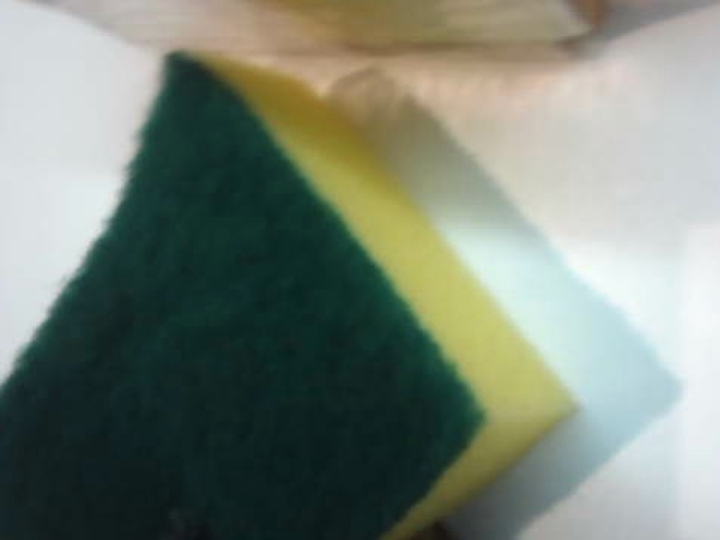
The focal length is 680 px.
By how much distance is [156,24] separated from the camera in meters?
0.104

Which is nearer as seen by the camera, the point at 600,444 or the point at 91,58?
the point at 600,444

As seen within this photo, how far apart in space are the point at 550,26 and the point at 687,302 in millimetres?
36

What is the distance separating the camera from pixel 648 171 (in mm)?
80

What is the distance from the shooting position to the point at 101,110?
15.6 centimetres

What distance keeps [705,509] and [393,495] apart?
3.5 centimetres

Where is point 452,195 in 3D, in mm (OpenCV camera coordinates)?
(13, -11, 97)

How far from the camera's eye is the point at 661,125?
79mm

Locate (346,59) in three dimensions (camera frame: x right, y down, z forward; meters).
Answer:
(-0.002, -0.033, 0.108)

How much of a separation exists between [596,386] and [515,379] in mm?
10

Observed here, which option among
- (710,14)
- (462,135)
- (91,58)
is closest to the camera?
(710,14)

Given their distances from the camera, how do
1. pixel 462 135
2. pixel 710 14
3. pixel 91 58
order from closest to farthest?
pixel 710 14, pixel 462 135, pixel 91 58

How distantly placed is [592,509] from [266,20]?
0.074 metres

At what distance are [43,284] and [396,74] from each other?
4.49 inches

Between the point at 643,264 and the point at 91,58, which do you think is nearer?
the point at 643,264

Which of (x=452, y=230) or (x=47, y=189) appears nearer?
(x=452, y=230)

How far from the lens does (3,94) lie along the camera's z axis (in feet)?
0.610

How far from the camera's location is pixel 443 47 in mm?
95

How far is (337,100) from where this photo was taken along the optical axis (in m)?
0.110

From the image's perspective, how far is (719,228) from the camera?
0.075 metres

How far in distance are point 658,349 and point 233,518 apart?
0.057 metres

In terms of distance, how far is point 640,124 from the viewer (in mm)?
80

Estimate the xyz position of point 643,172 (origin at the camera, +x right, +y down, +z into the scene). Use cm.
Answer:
(3.4, -1.2, 8.0)
